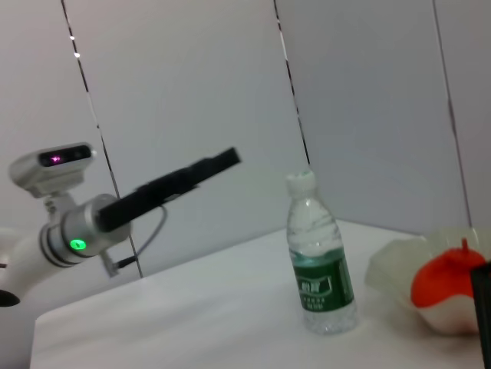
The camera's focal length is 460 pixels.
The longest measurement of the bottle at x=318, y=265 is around 18 cm.
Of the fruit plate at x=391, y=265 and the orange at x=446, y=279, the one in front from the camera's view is the orange.
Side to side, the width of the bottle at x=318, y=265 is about 6 cm.
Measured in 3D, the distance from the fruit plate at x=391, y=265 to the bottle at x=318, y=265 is 11 cm.
